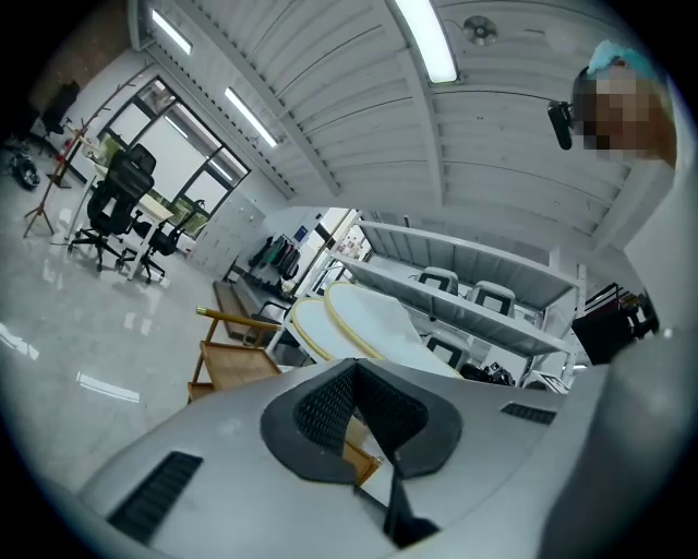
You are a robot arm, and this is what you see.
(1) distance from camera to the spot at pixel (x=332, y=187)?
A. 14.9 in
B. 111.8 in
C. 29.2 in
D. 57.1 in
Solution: B.
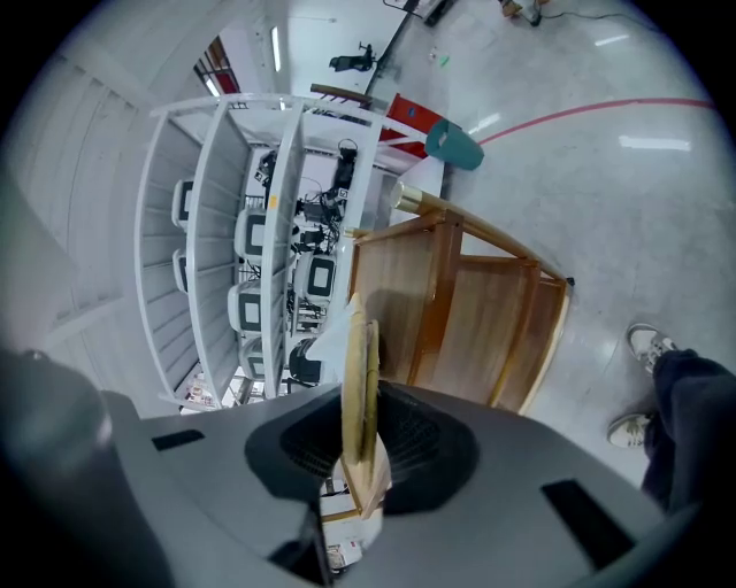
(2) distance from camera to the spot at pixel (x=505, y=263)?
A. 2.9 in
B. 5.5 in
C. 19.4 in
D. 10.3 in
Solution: D.
